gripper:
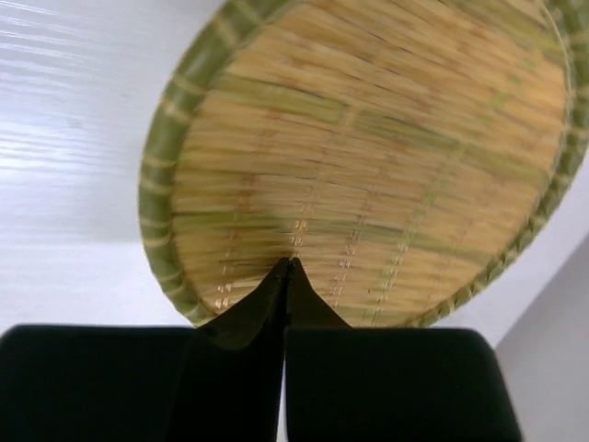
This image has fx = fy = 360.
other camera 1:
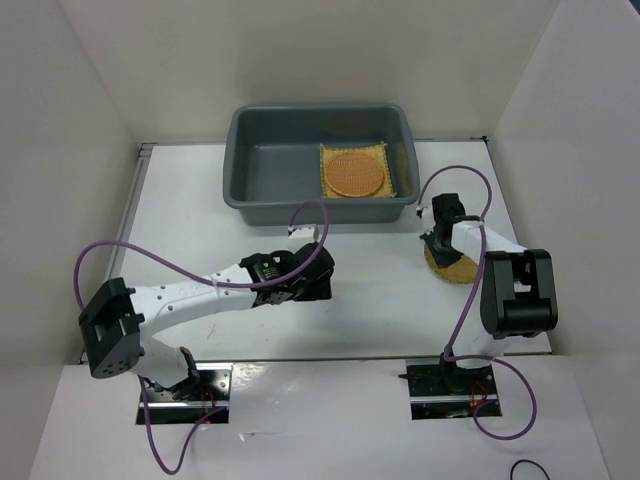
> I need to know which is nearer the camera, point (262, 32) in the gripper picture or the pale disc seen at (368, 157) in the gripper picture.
point (262, 32) in the gripper picture
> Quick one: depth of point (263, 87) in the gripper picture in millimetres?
112mm
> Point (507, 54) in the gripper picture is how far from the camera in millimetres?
132mm
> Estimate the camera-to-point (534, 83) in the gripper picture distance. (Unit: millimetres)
143mm
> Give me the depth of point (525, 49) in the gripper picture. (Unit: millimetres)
133mm
